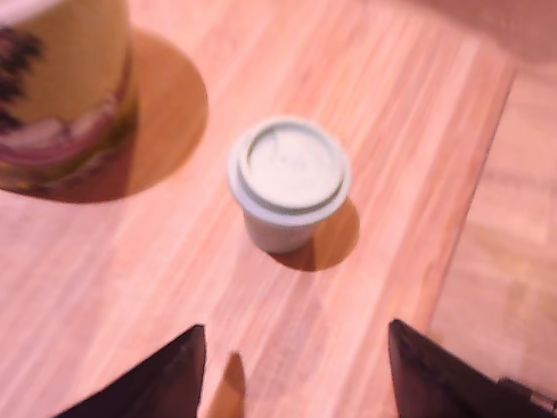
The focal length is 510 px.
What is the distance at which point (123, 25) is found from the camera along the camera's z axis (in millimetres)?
156

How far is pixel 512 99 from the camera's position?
3.952ft

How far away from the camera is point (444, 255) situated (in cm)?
18.4

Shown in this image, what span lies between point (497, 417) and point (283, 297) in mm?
96

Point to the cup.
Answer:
(22, 73)

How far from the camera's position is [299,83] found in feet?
0.704

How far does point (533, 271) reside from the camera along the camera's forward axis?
101.3 centimetres

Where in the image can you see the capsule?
(288, 180)

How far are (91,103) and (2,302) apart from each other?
0.069m

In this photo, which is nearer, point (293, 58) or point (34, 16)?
point (34, 16)

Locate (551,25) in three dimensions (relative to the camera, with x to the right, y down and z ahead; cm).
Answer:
(69.1, -46.3, 132.6)

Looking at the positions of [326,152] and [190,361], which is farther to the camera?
[326,152]

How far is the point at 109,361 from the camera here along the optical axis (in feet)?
0.513

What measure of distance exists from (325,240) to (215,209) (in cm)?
4.1

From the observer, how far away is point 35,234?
17.3cm

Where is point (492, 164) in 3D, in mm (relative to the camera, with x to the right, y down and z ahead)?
(460, -95, 1115)

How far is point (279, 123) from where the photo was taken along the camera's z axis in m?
0.152

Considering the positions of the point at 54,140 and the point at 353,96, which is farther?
the point at 353,96

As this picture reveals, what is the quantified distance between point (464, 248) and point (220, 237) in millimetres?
926
